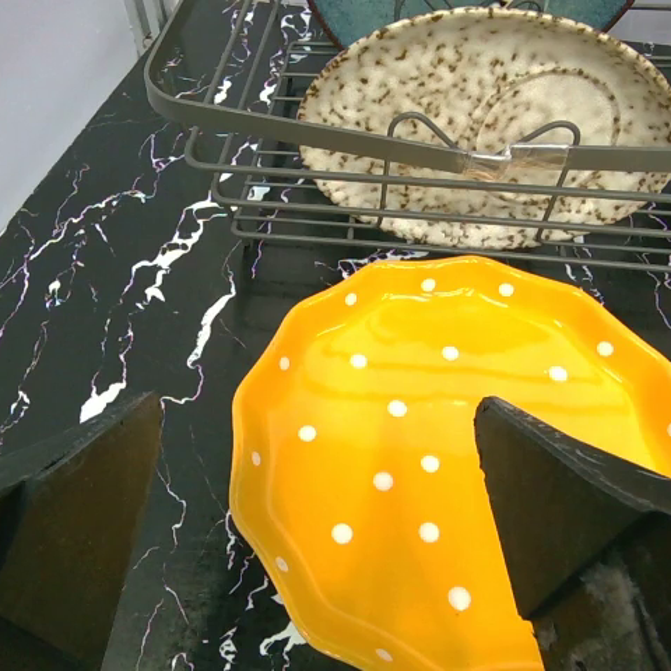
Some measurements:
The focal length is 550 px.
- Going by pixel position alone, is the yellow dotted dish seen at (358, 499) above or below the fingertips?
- Below
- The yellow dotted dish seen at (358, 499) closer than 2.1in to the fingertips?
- Nope
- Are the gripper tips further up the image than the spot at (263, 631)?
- Yep
